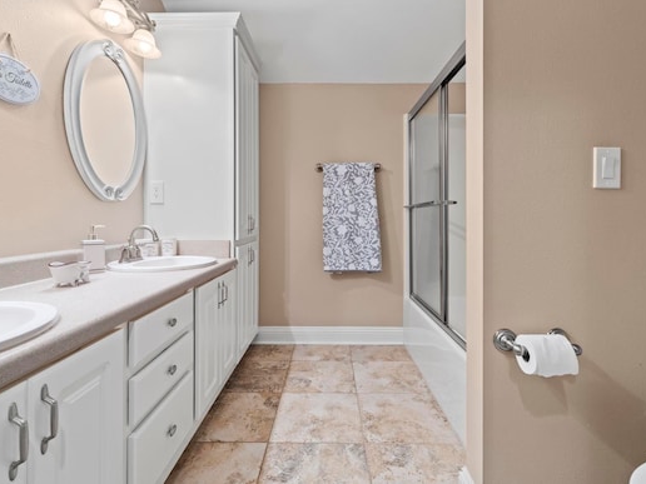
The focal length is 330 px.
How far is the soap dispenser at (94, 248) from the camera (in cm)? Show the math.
Edges: (93, 224), (95, 271)
True span ≈ 19.0 cm
Span in the image = √((95 - 93)² + (271 - 224)²) = 47 px
Depth = focal length × true span / span in the image = 330 × 19.0 / 47 = 133.4 cm
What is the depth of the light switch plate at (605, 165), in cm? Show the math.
Edges: (607, 146), (607, 189)
True span ≈ 12.9 cm
Span in the image = 189 - 146 = 43 px
Depth = focal length × true span / span in the image = 330 × 12.9 / 43 = 99.0 cm
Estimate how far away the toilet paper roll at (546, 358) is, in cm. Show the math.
Edges: (515, 356), (577, 356)
True span ≈ 17.1 cm
Span in the image = 577 - 515 = 62 px
Depth = focal length × true span / span in the image = 330 × 17.1 / 62 = 91.0 cm
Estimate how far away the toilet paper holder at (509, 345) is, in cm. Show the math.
Edges: (494, 345), (578, 343)
True span ≈ 25.1 cm
Span in the image = √((578 - 494)² + (345 - 343)²) = 84 px
Depth = focal length × true span / span in the image = 330 × 25.1 / 84 = 98.6 cm
